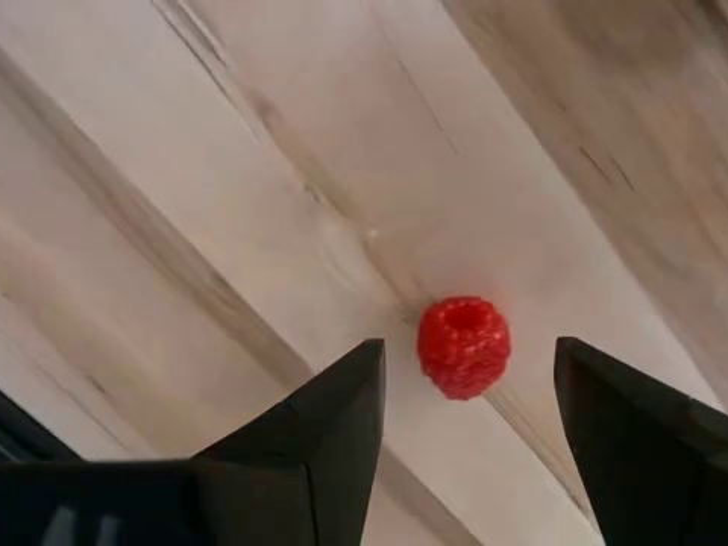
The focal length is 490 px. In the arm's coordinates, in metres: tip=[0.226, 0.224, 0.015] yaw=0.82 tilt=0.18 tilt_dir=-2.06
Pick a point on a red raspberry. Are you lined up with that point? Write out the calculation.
Red raspberry: pixel (464, 348)
Spot straight below the gripper: (480, 336)
Offset right in the picture ~ -0.004 m
Offset up in the picture ~ -0.002 m
Picture right, in the arm's axes = (cos(yaw), sin(yaw)) = (cos(0.82), sin(0.82)) = (0.682, 0.731)
Picture up, in the arm's axes = (-sin(yaw), cos(yaw)) = (-0.731, 0.682)
Move = offset right * picture right + offset up * picture up = -0.004 * (0.682, 0.731) + (-0.002) * (-0.731, 0.682) = (-0.001, -0.004) m
New position = tip + move = (0.226, 0.224) + (-0.001, -0.004) = (0.225, 0.220) m
Distance to move = sqrt((-0.001)**2 + (-0.004)**2) = 0.004 m
Lined up (within 0.02 m)? 0.004 < 0.02, so yes
